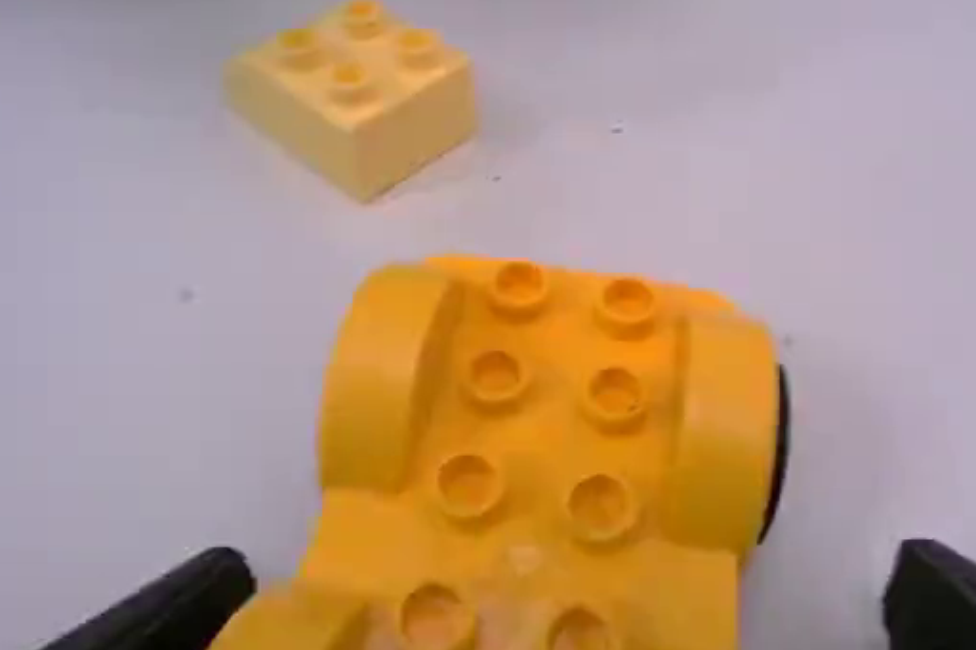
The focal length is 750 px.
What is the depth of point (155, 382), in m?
0.13
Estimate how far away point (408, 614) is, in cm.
7.9
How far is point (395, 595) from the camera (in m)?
0.08
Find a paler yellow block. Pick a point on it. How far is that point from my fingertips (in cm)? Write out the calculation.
Where the fingertips would meet: pixel (573, 586), depth ≈ 9.5 cm
Paler yellow block: pixel (361, 92), depth ≈ 14.4 cm
Ahead = object depth - fingertip depth = 14.4 - 9.5 = 4.9 cm
Right of the fingertips ≈ -4.1 cm
Down from the fingertips ≈ -7.7 cm
Straight-line distance = √(ahead² + right² + down²) = √(4.9² + (-4.1)² + (-7.7)²) = 10.0 cm
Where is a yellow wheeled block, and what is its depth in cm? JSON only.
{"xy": [548, 441], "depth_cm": 9.6}
